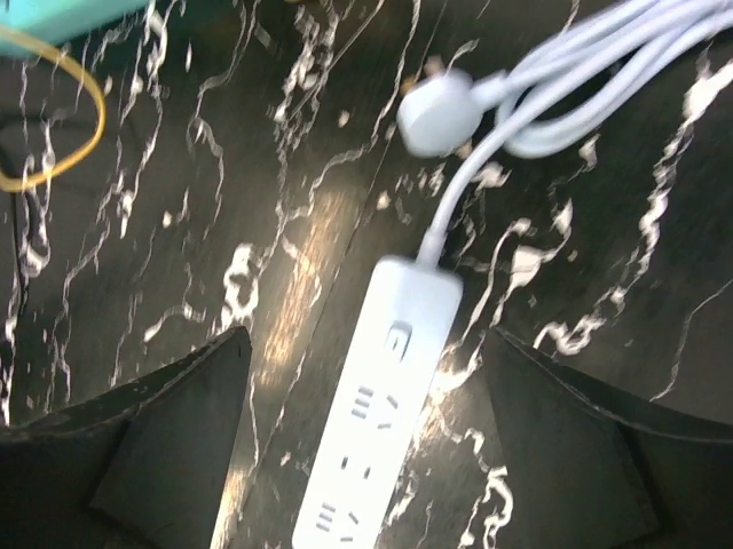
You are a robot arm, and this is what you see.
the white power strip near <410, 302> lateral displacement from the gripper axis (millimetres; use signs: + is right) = 21
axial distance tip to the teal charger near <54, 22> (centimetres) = 19.3
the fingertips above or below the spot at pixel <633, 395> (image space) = above
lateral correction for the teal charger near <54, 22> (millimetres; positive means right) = -177
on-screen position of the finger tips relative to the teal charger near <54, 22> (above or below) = below
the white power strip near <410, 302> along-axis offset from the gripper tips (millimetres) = 48
